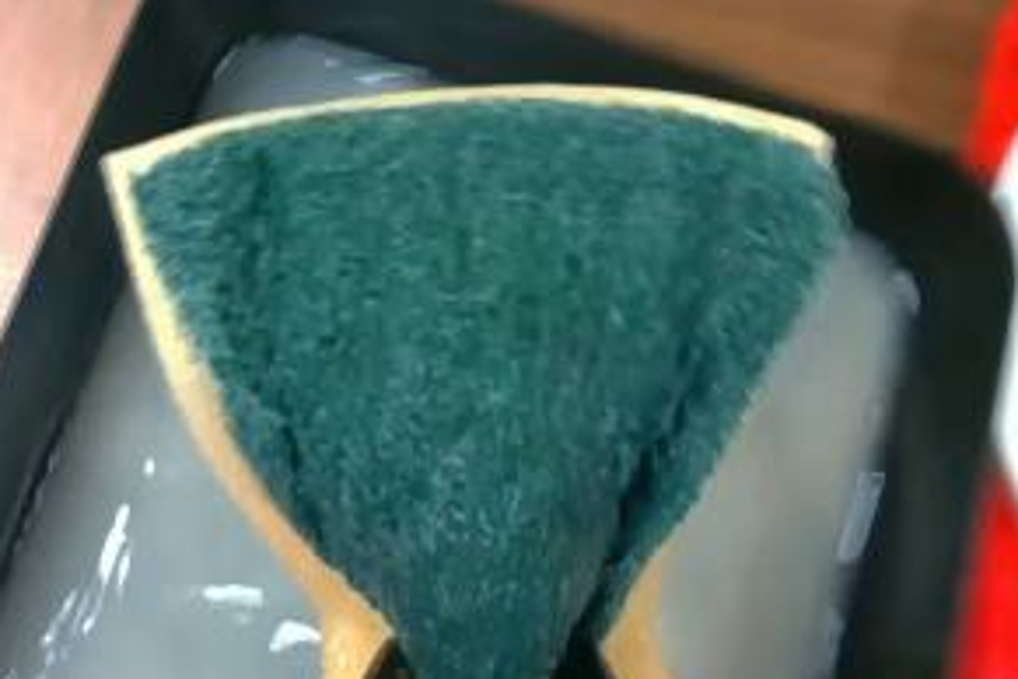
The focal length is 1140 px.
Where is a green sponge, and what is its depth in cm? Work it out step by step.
Position in the image: (488, 278)
Edges: (313, 551), (807, 288)
Size in the image = sqrt((807 - 313)**2 + (551 - 288)**2) = 560 px
True size ~ 4.4 cm
Depth = focal length * true size / size in the image = 1140 * 4.4 / 560 = 9.0 cm
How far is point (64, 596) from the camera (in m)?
0.232
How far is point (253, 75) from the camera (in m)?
0.260
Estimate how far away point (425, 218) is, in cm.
8.6
